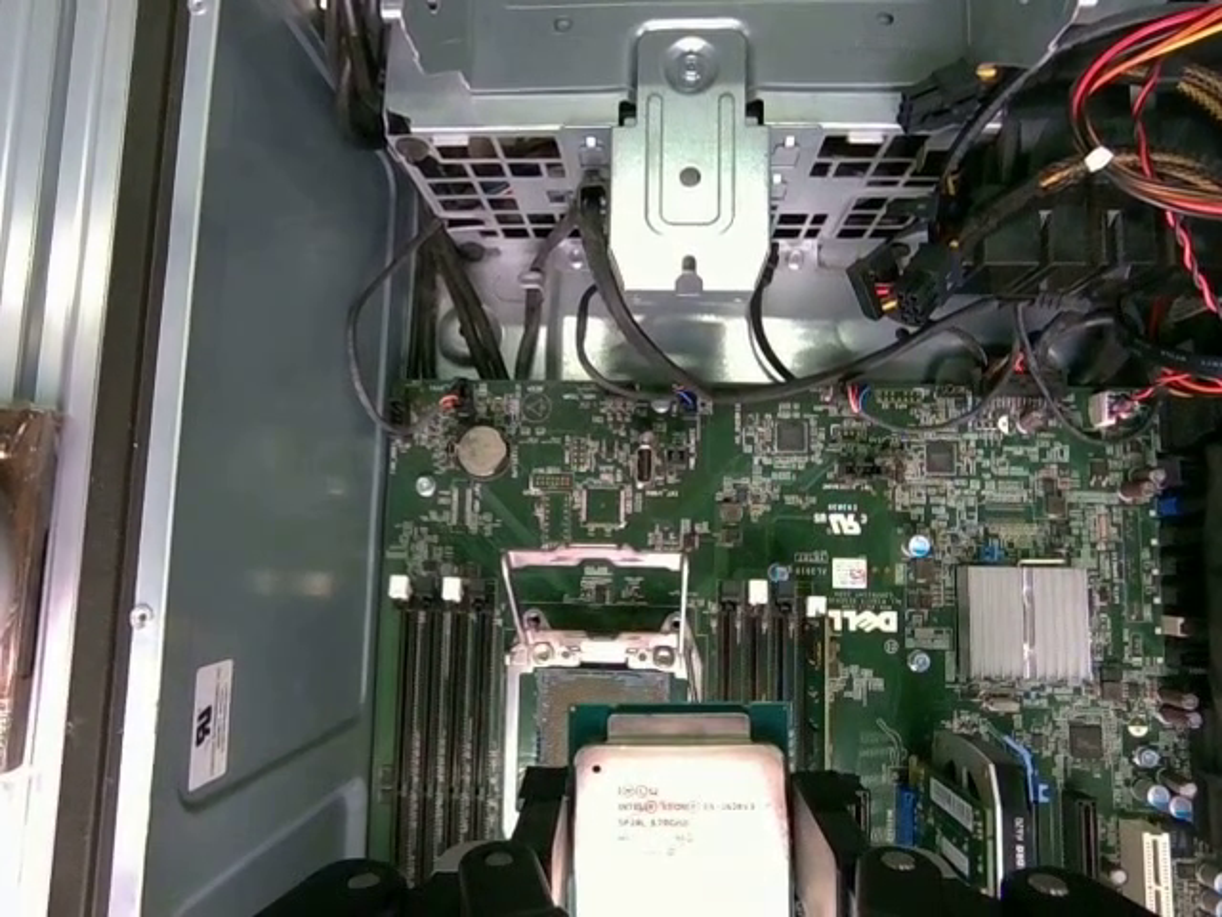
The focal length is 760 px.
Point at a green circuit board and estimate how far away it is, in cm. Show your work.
Position in the image: (829, 530)
Opposite edges: (380, 628), (1158, 628)
Apparent size = 1158 - 380 = 778 px
True size ≈ 30.0 cm
Depth = focal length · true size / apparent size = 760 · 30.0 / 778 = 29.3 cm
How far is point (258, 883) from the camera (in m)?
0.22
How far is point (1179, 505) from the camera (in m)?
0.28
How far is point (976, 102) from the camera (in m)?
0.22
